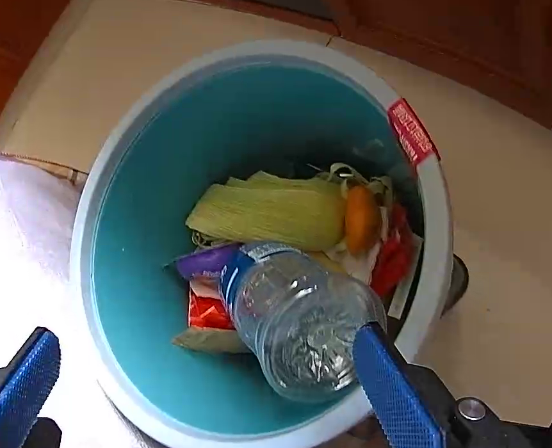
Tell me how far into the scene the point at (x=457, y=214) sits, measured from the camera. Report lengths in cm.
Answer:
52.7cm
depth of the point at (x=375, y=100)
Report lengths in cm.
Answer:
17.6cm
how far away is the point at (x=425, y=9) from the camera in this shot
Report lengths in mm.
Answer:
395mm
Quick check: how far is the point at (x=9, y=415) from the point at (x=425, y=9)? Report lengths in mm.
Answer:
505mm
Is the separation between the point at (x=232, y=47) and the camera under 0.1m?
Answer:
no
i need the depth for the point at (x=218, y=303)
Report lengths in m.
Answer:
0.292m
